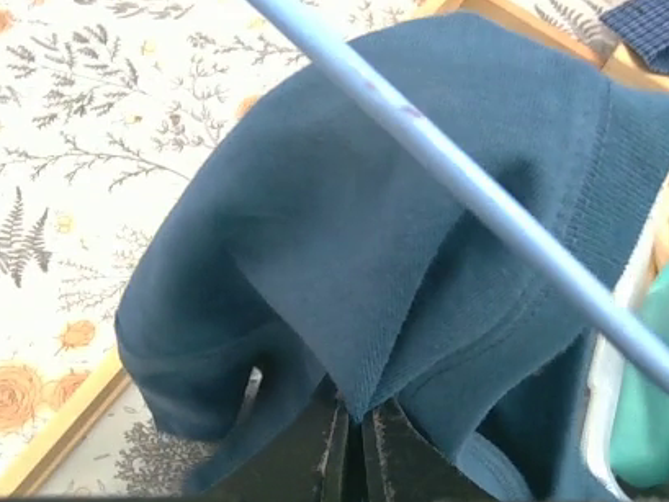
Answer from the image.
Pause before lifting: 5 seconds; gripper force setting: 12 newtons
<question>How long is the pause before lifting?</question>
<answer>The pause before lifting is 5 seconds.</answer>
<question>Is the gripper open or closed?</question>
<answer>The gripper is closed.</answer>
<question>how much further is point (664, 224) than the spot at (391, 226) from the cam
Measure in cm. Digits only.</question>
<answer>24.1</answer>
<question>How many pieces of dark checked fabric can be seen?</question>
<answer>Just one</answer>
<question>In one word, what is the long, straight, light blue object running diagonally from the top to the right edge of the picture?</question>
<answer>Rod</answer>
